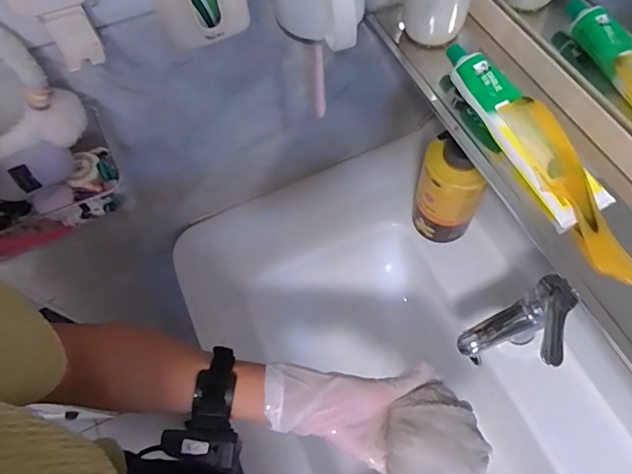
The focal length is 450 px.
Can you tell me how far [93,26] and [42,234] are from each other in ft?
0.685

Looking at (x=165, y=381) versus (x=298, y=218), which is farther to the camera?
(x=298, y=218)

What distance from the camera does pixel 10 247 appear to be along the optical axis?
1.509ft

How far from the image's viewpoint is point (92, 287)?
2.444 ft

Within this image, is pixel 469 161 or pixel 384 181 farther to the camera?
pixel 384 181

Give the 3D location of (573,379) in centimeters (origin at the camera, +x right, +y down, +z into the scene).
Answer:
(35.7, 19.7, 60.8)

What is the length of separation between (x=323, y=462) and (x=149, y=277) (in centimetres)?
41.3

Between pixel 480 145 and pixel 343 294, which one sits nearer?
pixel 480 145

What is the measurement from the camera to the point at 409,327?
2.239 ft

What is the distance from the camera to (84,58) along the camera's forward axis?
1.322 ft

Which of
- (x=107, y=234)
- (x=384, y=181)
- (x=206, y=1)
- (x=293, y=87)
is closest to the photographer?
(x=206, y=1)

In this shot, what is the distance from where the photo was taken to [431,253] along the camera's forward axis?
0.685m

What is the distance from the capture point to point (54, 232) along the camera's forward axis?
472mm

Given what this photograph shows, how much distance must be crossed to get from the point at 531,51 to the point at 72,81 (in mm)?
462

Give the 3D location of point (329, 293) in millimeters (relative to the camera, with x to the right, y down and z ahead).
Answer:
(21, 87, 692)

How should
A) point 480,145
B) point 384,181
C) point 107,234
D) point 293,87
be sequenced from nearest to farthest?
1. point 480,145
2. point 293,87
3. point 107,234
4. point 384,181

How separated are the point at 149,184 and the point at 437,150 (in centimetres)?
37.0

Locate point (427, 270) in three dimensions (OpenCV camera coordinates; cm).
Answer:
(17.3, 5.2, 68.5)

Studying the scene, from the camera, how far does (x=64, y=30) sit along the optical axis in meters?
0.401

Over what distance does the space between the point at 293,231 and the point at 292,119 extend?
17.0cm

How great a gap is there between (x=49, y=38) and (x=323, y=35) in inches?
9.48

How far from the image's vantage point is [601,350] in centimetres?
61.2

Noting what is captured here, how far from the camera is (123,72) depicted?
1.559ft
